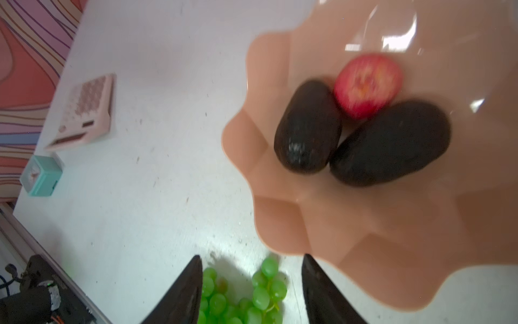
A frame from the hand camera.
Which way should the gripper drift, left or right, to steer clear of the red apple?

left

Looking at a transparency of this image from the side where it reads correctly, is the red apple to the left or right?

right

